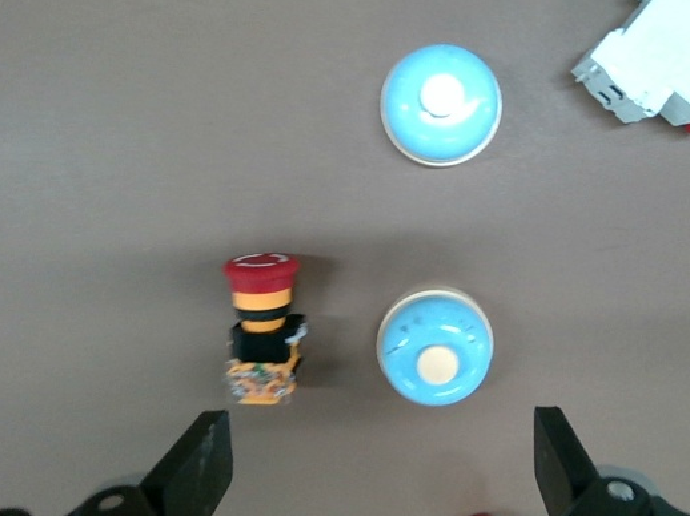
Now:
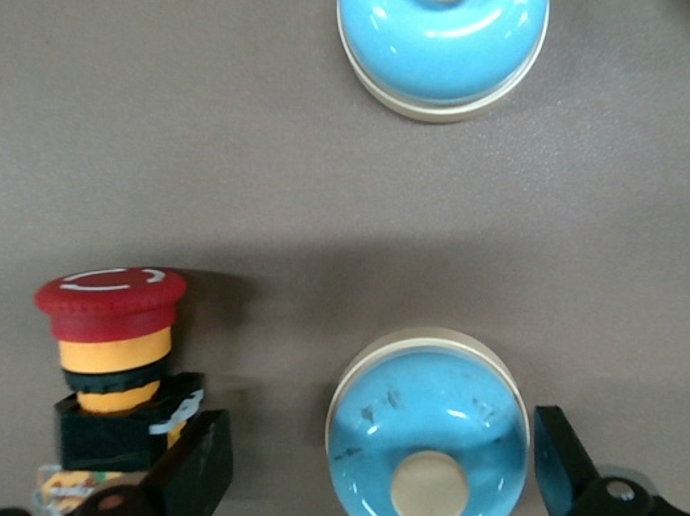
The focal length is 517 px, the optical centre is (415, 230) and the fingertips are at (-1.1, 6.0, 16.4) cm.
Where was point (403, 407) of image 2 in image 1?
[423, 325]
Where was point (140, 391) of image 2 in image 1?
[276, 322]
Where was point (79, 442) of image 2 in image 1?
[247, 346]
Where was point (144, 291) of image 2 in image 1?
[278, 267]
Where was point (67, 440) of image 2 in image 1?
[240, 346]
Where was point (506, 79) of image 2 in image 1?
[477, 146]
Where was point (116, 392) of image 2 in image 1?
[265, 321]
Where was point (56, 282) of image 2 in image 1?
[232, 261]
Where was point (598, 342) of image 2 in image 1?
[532, 292]
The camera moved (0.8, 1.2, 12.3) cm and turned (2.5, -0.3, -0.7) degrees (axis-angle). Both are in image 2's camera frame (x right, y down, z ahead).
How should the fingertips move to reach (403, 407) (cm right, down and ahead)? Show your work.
Same point in image 1: (423, 325)
Lens distortion: small
Without the rotation = (423, 325) rotated by (-2.5, 0.3, 0.7) degrees = (424, 349)
Shift in y = 349 - 407 = -58 px
Pixels from centre = 349 - 230 = 119 px
Depth = (focal length · move down - pixels from centre · move ahead) / shift = (517 · 1.2 - 119 · 12.3) / (-58) = (620.4 - 1463.7) / (-58) = -843.3 / (-58) = 14.5 cm
Right of the camera = (x - centre x) · depth / focal length = (403 - 415) · 14.5 / 517 = -0.3 cm
Down from the camera = (y - centre y) · depth / focal length = (407 - 230) · 14.5 / 517 = 5.0 cm
From the fingertips = (right, down, depth) - fingertips = (-0.3, 5.0, 14.5) - (-1.1, 6.0, 16.4) = (0.8, -1.0, -1.9) cm
Between the fingers? maybe
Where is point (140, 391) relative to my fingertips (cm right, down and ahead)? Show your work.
Same point in image 1: (276, 322)
Lens distortion: small
Without the rotation = (276, 322) rotated by (-2.5, 0.3, 0.7) degrees = (276, 344)
Shift in x = 276 - 140 = 136 px
Pixels from centre = 276 - 415 = -139 px
Depth = (focal length · move right - pixels from centre · move ahead) / shift = (517 · 0.8 - (-139) · 12.3) / 136 = (413.6 - (-1709.7)) / 136 = 2123.3 / 136 = 15.6 cm
Right of the camera = (x - centre x) · depth / focal length = (140 - 415) · 15.6 / 517 = -8.3 cm
Down from the camera = (y - centre y) · depth / focal length = (391 - 230) · 15.6 / 517 = 4.9 cm
From the fingertips = (right, down, depth) - fingertips = (-8.3, 4.9, 15.6) - (-1.1, 6.0, 16.4) = (-7.2, -1.1, -0.8) cm
Between the fingers? no
